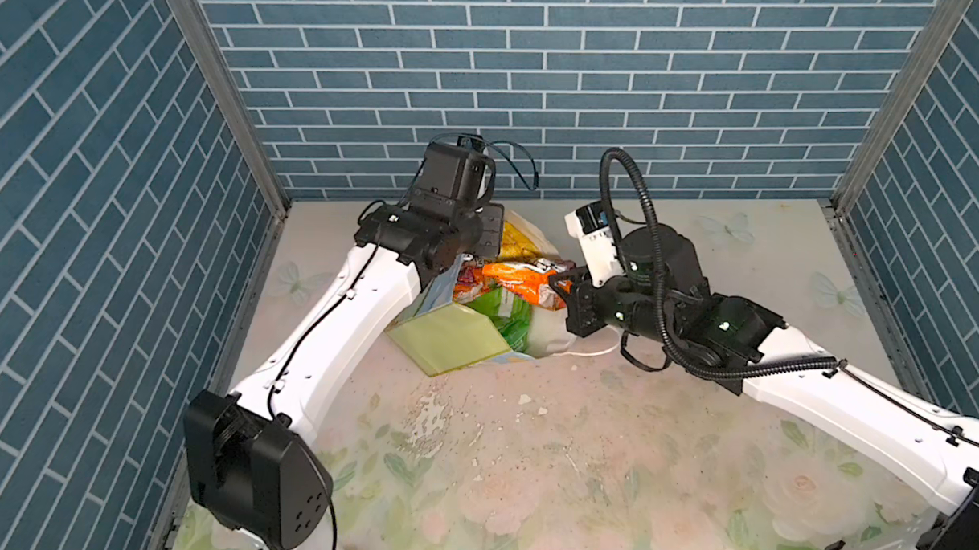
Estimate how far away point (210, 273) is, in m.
1.03
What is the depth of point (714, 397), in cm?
96.6
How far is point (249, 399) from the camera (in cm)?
45.4
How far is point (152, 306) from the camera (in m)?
0.87
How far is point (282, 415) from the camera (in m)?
0.45
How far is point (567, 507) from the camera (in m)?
0.86
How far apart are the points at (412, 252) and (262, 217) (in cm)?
83.7
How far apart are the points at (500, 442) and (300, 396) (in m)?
0.51
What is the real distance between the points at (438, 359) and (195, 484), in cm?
47.6
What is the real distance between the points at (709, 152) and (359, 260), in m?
0.85
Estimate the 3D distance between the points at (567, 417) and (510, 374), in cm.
11.9
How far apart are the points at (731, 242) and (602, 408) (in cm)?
46.2
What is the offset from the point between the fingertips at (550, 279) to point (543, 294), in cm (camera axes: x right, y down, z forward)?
-0.9, 1.9, 0.2
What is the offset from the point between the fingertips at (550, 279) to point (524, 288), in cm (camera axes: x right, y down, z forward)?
-3.4, 1.1, -0.4
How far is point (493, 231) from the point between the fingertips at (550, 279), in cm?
9.6
